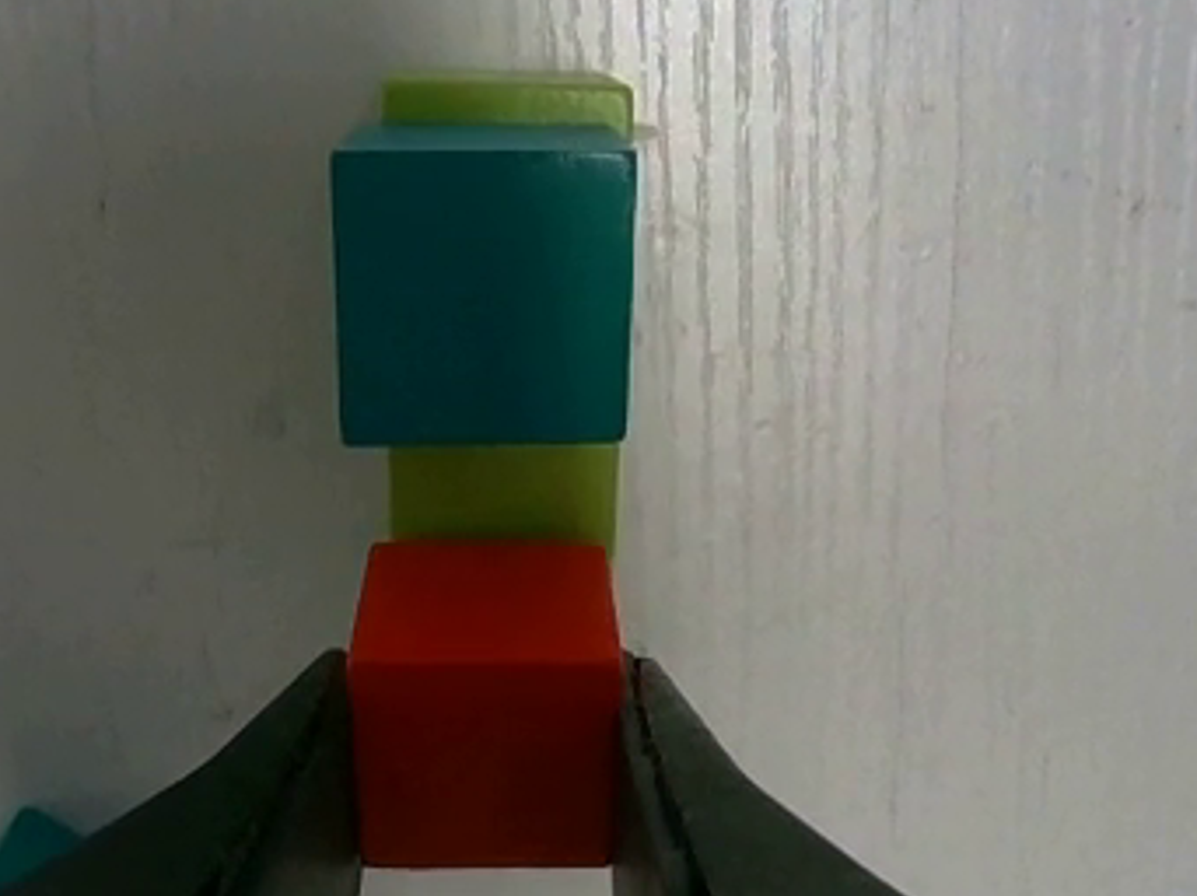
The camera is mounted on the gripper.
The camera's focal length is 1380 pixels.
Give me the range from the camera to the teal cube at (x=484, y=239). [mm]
Around 113 millimetres
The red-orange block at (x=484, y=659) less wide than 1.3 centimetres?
No
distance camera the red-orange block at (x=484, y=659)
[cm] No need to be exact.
Around 13 centimetres
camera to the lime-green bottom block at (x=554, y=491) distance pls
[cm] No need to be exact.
Around 15 centimetres
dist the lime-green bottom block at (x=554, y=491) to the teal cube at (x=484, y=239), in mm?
Around 42 millimetres
